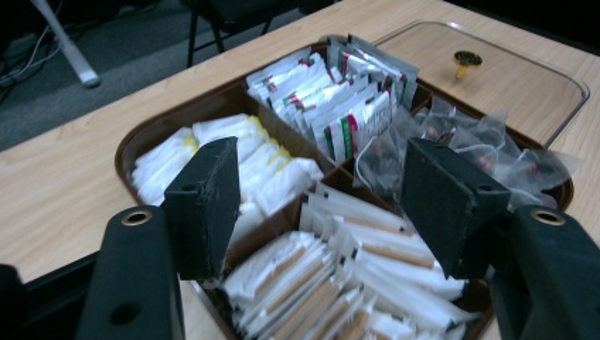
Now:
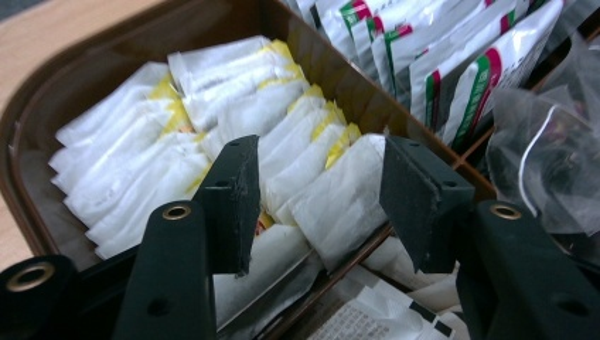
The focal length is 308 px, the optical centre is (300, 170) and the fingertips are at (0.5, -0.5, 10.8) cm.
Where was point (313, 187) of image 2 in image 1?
[267, 185]
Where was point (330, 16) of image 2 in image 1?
[277, 102]
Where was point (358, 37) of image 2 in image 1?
[290, 112]
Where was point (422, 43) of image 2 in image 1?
[320, 113]
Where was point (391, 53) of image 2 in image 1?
[304, 118]
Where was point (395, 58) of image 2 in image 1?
[306, 120]
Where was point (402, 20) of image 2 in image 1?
[313, 103]
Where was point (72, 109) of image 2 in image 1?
[143, 150]
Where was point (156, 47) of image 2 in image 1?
[187, 120]
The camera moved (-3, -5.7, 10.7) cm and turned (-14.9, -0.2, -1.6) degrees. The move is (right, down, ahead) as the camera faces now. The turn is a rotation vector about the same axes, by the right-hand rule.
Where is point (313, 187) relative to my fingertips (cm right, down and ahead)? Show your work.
Match in image 1: (267, 185)
Lens distortion: small
Corrected for the turn = (267, 185) rotated by (14.9, 0.2, 1.6) degrees = (268, 103)
Disparity in y = 103 − 187 = -84 px
Pixels from centre = 103 − 170 = -67 px
Depth = (focal length × move down − pixels from centre × move ahead) / disparity = (308 × (-5.7) − (-67) × 10.7) / (-84) = (-1755.6 − (-716.9)) / (-84) = -1038.7 / (-84) = 12.4 cm
Right of the camera = (x − centre x) × depth / focal length = (313 − 300) × 12.4 / 308 = 0.5 cm
Down from the camera = (y − centre y) × depth / focal length = (187 − 170) × 12.4 / 308 = 0.7 cm
Offset = (right, down, depth) − fingertips = (0.5, 0.7, 12.4) − (0.5, -0.5, 10.8) = (0.0, 1.2, 1.6) cm
Is that point where the fingertips would close? maybe
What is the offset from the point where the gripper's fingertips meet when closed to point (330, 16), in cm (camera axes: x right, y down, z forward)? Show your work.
Match in image 1: (277, 102)
Lens distortion: small
Corrected for the turn = (277, 102) rotated by (14.9, 0.2, 1.6) degrees = (279, 10)
Disparity in x = 279 − 330 = -51 px
Pixels from centre = 279 − 300 = -21 px
Depth = (focal length × move right − pixels from centre × move ahead) / disparity = (308 × (-3) − (-21) × 10.7) / (-51) = (-924 − (-224.7)) / (-51) = -699.3 / (-51) = 13.7 cm
Right of the camera = (x − centre x) × depth / focal length = (330 − 300) × 13.7 / 308 = 1.3 cm
Down from the camera = (y − centre y) × depth / focal length = (16 − 170) × 13.7 / 308 = -6.8 cm
Offset = (right, down, depth) − fingertips = (1.3, -6.8, 13.7) − (0.5, -0.5, 10.8) = (0.8, -6.3, 2.9) cm
Is that point where the fingertips would close? no
